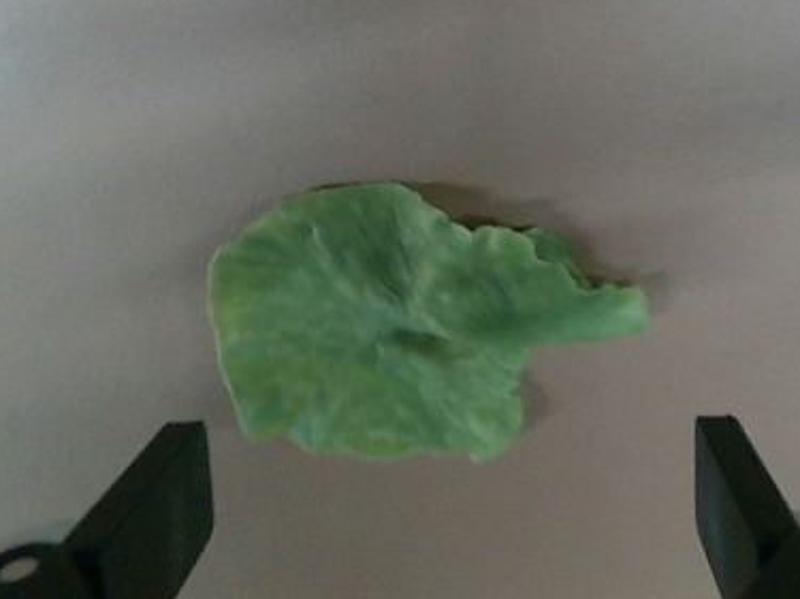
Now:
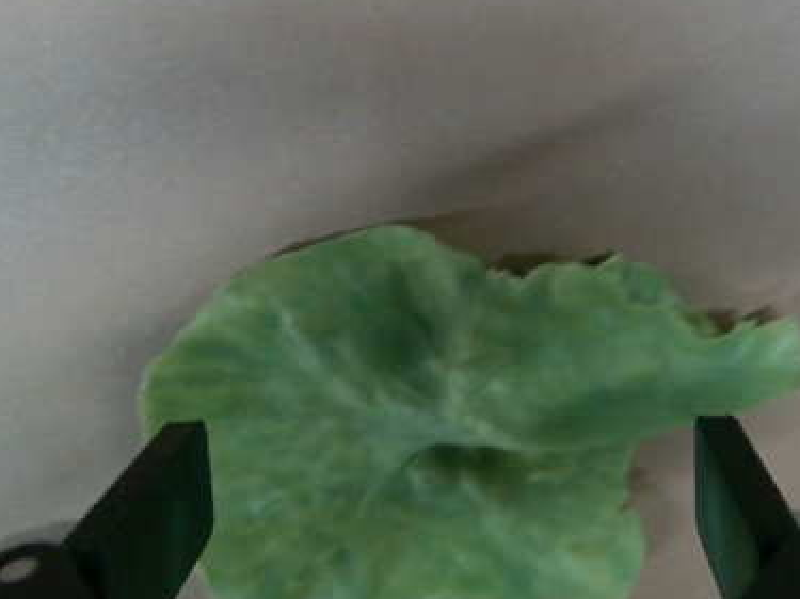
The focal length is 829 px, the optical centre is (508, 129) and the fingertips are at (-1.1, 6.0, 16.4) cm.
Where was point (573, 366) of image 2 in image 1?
[495, 293]
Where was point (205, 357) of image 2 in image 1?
[258, 247]
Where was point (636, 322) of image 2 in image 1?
[540, 273]
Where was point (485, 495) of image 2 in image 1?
[424, 367]
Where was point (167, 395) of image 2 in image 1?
[228, 268]
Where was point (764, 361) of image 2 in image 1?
[618, 312]
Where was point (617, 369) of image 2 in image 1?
[523, 300]
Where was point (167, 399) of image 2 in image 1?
[227, 271]
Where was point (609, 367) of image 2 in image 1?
[518, 298]
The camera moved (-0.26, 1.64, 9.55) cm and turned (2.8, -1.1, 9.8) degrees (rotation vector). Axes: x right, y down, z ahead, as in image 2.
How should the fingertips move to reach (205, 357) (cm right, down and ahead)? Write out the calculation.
Same point in image 1: (258, 247)
Lens distortion: small
With the camera's turn undone = (258, 247) rotated by (-2.8, 1.1, -9.8) degrees = (300, 328)
Parallax in x = 300 − 205 = 95 px
Pixels from centre = 300 − 508 = -208 px
Depth = (focal length × move right − pixels from centre × move ahead) ÷ parallax = (829 × (-0.26) − (-208) × 9.55) ÷ 95 = (-215.54 − (-1986.4)) ÷ 95 = 1770.86 ÷ 95 = 18.6 cm
Right of the camera = (x − centre x) × depth ÷ focal length = (205 − 508) × 18.6 ÷ 829 = -6.8 cm
Down from the camera = (y − centre y) × depth ÷ focal length = (357 − 129) × 18.6 ÷ 829 = 5.1 cm
Offset = (right, down, depth) − fingertips = (-6.8, 5.1, 18.6) − (-1.1, 6.0, 16.4) = (-5.7, -0.9, 2.2) cm
Would the fingertips close on that exact spot? no
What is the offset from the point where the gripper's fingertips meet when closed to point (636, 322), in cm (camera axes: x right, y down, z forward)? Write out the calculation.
Same point in image 1: (540, 273)
Lens distortion: small
With the camera's turn undone = (540, 273) rotated by (-2.8, 1.1, -9.8) degrees = (584, 306)
Parallax in x = 584 − 636 = -52 px
Pixels from centre = 584 − 508 = 76 px
Depth = (focal length × move right − pixels from centre × move ahead) ÷ parallax = (829 × (-0.26) − 76 × 9.55) ÷ (-52) = (-215.54 − 725.8) ÷ (-52) = -941.34 ÷ (-52) = 18.1 cm
Right of the camera = (x − centre x) × depth ÷ focal length = (636 − 508) × 18.1 ÷ 829 = 2.8 cm
Down from the camera = (y − centre y) × depth ÷ focal length = (322 − 129) × 18.1 ÷ 829 = 4.2 cm
Offset = (right, down, depth) − fingertips = (2.8, 4.2, 18.1) − (-1.1, 6.0, 16.4) = (3.9, -1.8, 1.7) cm
Would the fingertips close on that exact spot? no
